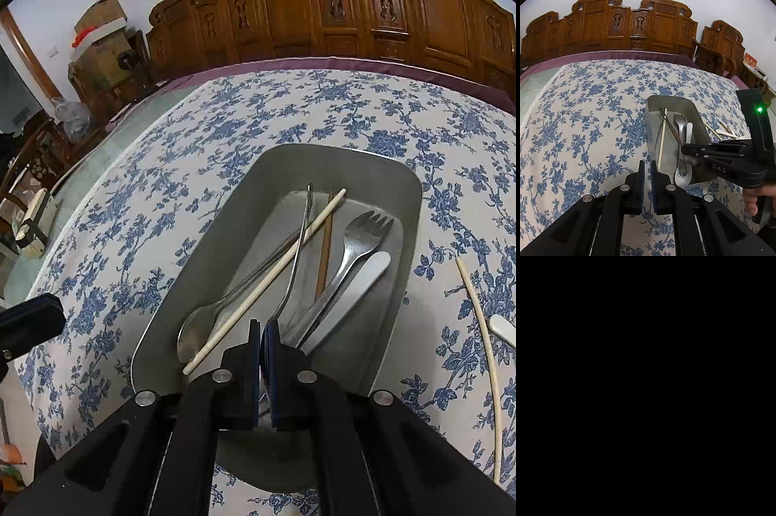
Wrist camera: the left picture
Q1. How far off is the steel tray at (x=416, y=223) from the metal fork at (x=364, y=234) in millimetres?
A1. 46 millimetres.

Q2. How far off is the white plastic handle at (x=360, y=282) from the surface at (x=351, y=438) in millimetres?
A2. 112 millimetres.

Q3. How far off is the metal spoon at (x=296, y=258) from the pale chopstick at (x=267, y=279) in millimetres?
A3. 27 millimetres.

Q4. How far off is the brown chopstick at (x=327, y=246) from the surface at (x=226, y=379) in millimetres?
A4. 132 millimetres.

